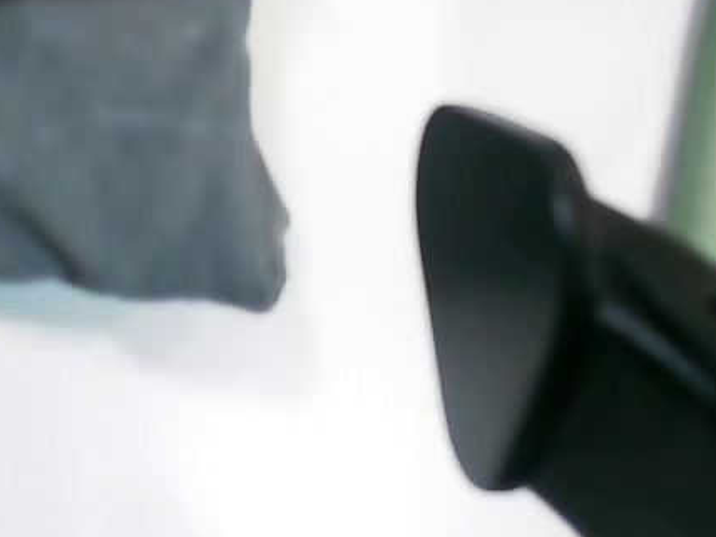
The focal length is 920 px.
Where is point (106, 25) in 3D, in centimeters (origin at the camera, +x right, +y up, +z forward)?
(-5.5, 5.3, 19.3)

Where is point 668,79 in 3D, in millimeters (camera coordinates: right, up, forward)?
(93, 59, 305)

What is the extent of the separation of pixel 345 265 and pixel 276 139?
0.123 feet

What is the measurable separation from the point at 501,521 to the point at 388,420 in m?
0.049

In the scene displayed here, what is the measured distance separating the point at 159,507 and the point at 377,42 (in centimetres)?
13.1

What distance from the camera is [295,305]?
23.4 cm

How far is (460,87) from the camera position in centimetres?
26.1

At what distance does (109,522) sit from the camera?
20.8 cm

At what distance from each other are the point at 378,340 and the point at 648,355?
0.572ft

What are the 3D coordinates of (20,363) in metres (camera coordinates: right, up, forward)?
(-0.075, -0.021, 0.195)

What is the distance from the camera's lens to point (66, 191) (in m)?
0.189

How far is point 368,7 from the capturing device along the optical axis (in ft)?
0.800

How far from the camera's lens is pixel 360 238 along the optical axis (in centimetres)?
24.4

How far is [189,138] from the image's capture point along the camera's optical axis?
0.195m

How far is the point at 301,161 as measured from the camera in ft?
0.768

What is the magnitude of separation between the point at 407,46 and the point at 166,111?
0.270 ft

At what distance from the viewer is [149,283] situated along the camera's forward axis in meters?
0.194

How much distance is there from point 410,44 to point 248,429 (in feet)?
0.363
